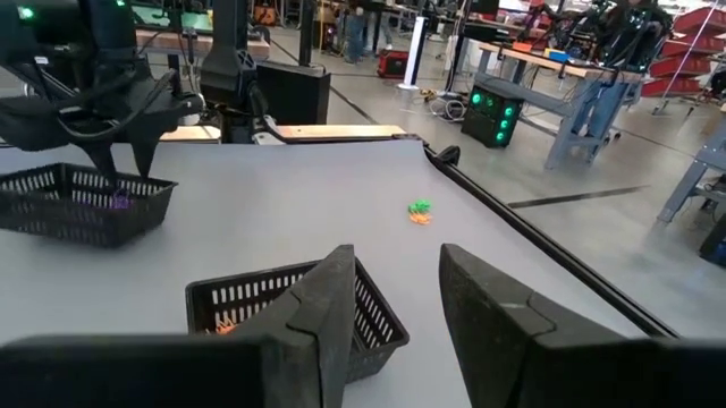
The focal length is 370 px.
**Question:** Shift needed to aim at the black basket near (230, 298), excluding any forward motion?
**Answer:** 0.126 metres left, then 0.136 metres down

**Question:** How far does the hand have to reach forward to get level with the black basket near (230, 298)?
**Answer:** 0.173 metres

